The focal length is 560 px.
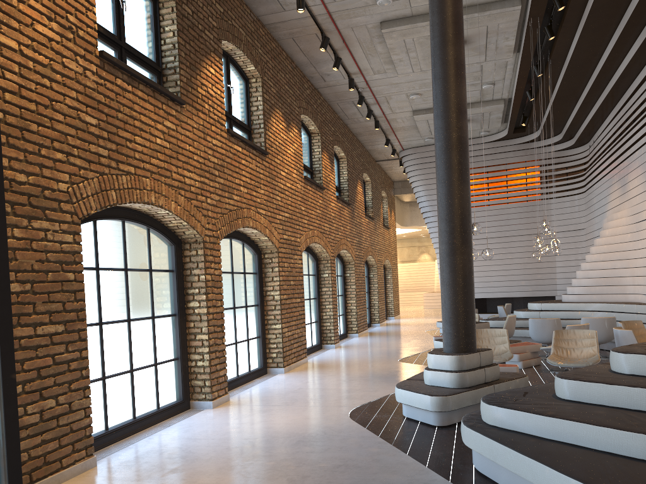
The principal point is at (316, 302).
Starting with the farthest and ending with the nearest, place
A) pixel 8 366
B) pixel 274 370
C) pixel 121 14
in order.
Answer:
pixel 274 370, pixel 121 14, pixel 8 366

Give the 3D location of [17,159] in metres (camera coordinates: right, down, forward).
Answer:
(-2.32, -1.11, 4.31)

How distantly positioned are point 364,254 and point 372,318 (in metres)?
3.26

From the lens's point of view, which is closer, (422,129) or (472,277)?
(472,277)

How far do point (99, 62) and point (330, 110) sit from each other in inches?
380

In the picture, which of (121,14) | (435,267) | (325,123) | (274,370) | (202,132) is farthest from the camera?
(435,267)

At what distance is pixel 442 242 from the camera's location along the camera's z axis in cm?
630

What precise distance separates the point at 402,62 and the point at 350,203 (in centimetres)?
505

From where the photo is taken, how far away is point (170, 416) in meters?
6.88

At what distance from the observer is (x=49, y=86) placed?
183 inches

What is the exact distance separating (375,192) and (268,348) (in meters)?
11.8

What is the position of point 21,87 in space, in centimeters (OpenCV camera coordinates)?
(-233, -169, 439)

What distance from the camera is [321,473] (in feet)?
14.9

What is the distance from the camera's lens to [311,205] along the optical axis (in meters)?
12.1

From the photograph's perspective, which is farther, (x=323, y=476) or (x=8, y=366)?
(x=323, y=476)

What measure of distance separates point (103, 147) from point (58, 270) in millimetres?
1395

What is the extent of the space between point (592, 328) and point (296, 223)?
5.81 metres

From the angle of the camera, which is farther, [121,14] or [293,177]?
[293,177]

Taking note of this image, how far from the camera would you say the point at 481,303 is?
63.5ft

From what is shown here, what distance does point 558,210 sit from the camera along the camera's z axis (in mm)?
17156

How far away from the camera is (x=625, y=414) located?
381 centimetres

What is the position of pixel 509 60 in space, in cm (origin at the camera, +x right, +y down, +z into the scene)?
(398, -498, 1147)

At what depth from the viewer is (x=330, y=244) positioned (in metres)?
13.7
